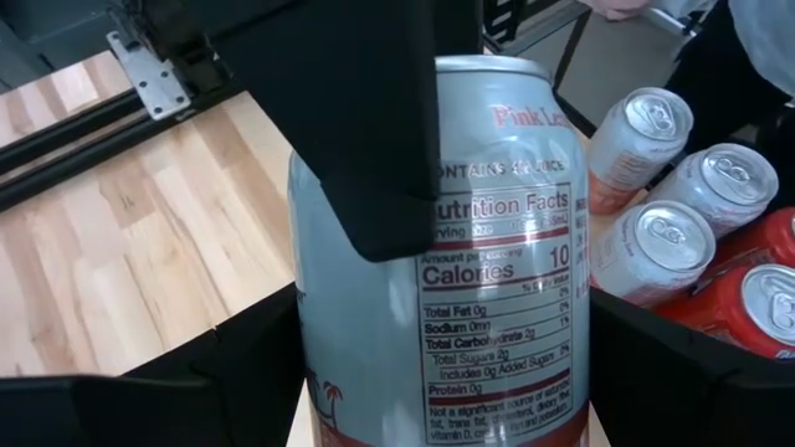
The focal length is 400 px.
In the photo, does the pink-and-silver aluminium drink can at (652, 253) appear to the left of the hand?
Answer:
no
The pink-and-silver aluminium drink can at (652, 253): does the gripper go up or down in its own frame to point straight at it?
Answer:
down
